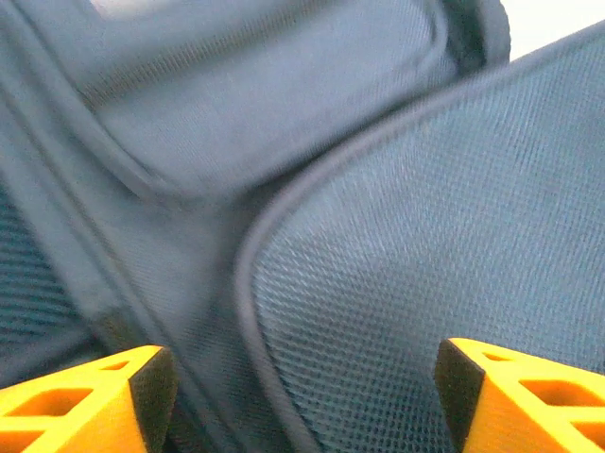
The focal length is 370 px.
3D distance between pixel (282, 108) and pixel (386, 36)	41 millimeters.
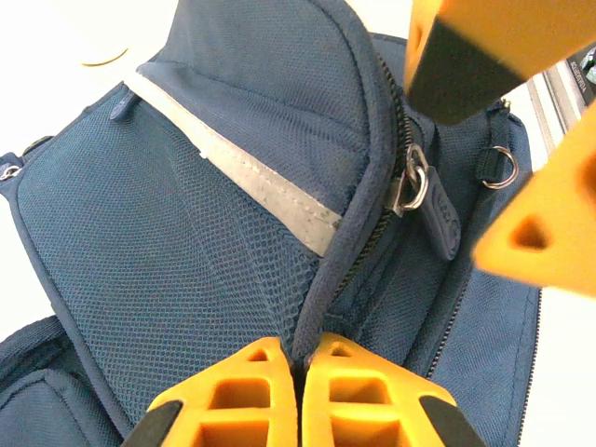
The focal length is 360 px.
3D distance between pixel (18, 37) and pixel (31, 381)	596 millimeters.
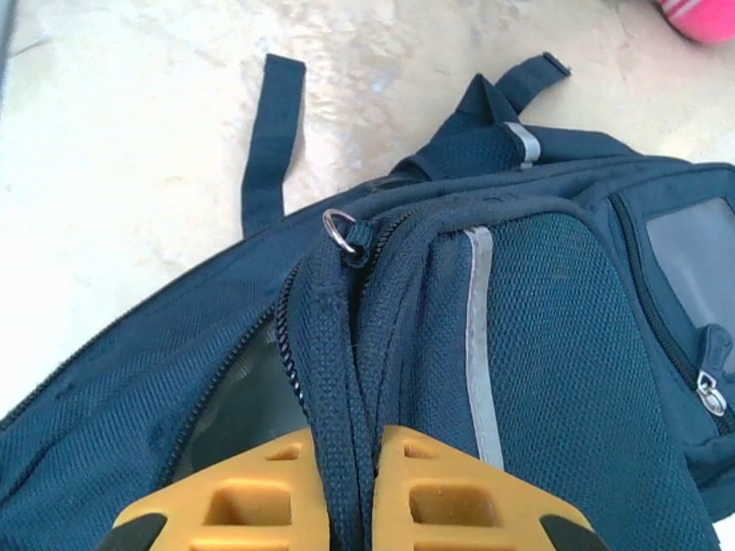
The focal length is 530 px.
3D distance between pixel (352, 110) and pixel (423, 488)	292 millimeters.
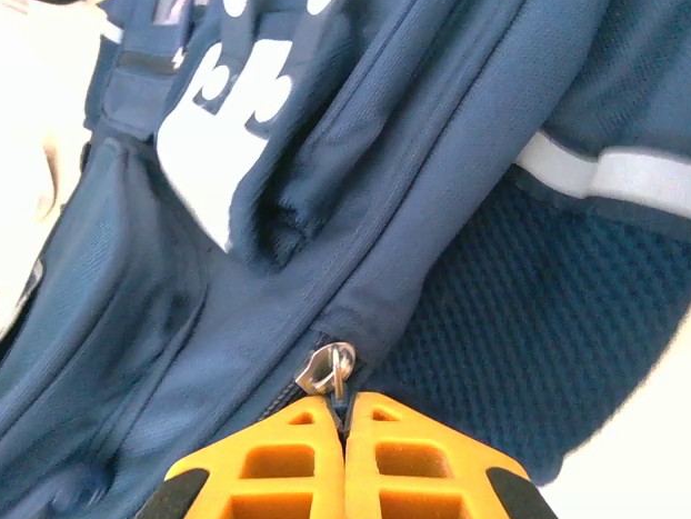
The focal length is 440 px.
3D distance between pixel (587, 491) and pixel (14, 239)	655 millimeters.
